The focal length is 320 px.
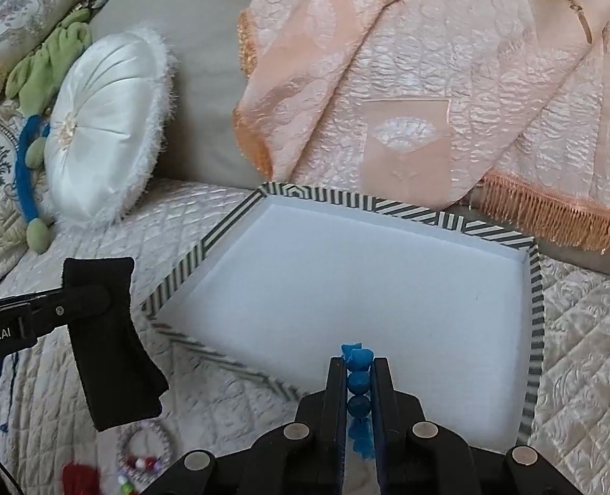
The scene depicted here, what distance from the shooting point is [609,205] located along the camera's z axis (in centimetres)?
20.8

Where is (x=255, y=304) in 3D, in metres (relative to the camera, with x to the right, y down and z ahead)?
(-0.047, 0.052, 0.295)

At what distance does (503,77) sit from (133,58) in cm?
51.2

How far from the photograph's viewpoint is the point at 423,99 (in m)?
0.28

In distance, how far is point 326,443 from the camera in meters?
0.07

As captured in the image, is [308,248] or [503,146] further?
[308,248]

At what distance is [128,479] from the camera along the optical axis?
172mm

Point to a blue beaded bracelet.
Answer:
[359, 386]

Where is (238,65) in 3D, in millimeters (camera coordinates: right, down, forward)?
(-106, -270, 414)

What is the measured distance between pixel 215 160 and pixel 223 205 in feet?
0.37

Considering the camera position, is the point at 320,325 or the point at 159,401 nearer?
the point at 159,401

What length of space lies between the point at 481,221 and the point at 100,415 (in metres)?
0.38

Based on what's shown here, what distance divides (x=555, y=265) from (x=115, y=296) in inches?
16.41

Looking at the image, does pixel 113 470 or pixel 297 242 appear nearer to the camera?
pixel 113 470

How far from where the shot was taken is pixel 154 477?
174 mm

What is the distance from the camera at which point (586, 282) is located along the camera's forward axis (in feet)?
0.84

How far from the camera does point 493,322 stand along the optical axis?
0.24m

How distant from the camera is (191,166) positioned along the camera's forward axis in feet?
1.87
